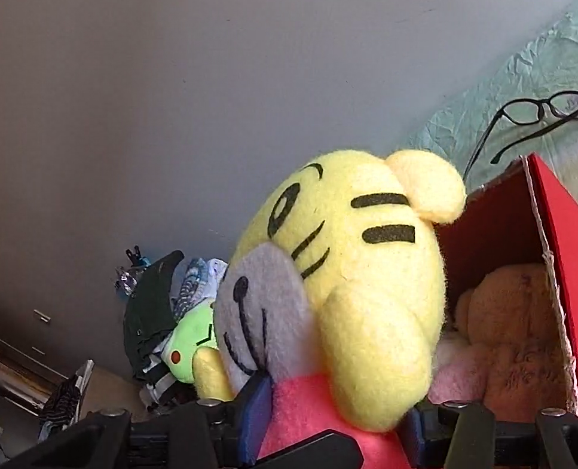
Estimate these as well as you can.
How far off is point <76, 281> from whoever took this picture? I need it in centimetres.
129.2cm.
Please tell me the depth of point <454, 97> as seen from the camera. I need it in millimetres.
585mm.
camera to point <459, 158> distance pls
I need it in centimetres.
49.0cm.
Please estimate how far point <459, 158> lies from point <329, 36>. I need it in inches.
9.9in.
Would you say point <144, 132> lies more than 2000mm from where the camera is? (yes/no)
No.
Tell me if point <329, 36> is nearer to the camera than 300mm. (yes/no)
No.
